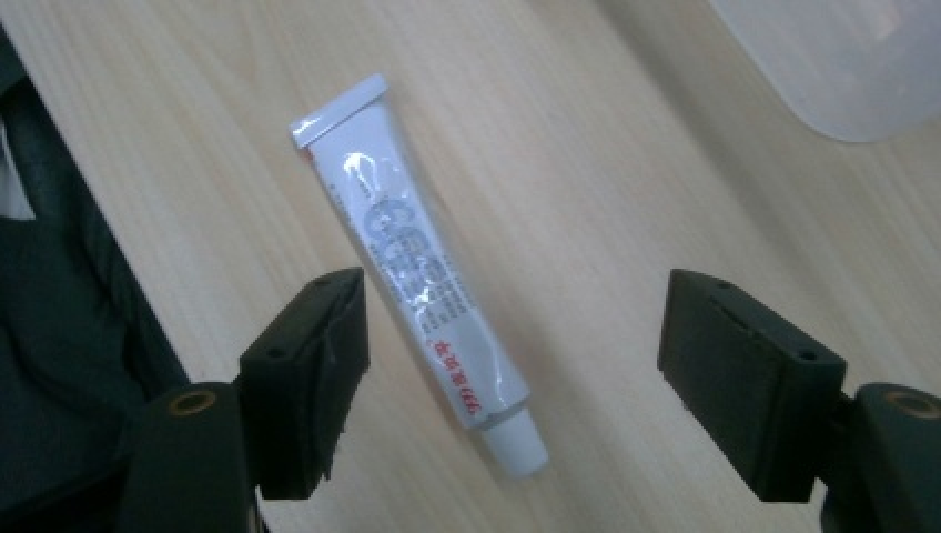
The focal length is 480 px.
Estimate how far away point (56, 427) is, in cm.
21.8
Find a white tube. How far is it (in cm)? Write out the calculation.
Pixel: (347, 134)
Edges: (335, 100), (506, 469)
Apparent size = sqrt((506 - 335)^2 + (469 - 100)^2) = 407 px
Actual size: about 12.2 cm
Depth = focal length * actual size / apparent size = 480 * 12.2 / 407 = 14.4 cm
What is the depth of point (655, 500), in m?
0.146
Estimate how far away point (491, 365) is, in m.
0.133
